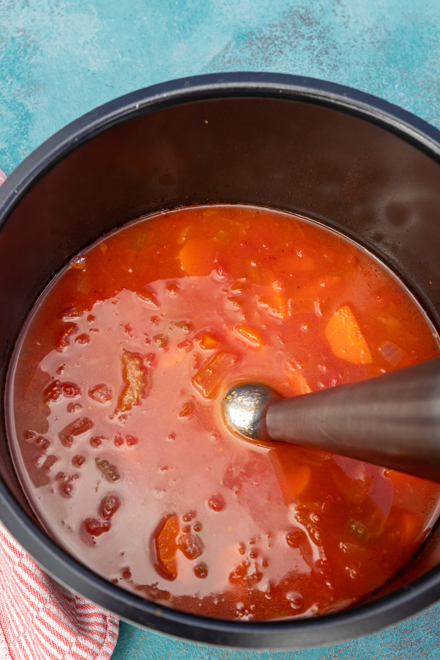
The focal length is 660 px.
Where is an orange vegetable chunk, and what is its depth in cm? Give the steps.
Position in the image: (168, 545)
Edges: (168, 515), (168, 579)
Span in the image = 579 - 515 = 64 px
Physical span ≈ 2.9 cm
Depth = focal length * physical span / span in the image = 660 * 2.9 / 64 = 29.9 cm
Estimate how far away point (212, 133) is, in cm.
31.7
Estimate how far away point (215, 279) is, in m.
0.351
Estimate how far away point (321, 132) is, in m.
0.308
